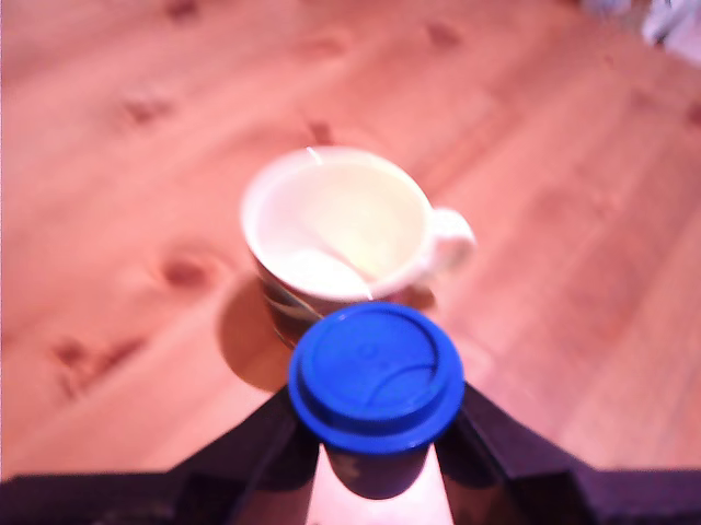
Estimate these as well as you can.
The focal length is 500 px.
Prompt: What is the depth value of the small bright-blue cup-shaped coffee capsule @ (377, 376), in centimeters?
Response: 9.3 cm

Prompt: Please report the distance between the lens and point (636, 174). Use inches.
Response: 14.5 in

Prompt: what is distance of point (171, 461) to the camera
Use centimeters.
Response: 22.6 cm

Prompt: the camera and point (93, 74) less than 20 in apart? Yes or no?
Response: Yes

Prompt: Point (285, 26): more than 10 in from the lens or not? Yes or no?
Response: Yes

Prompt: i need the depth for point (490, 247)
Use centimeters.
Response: 31.5 cm

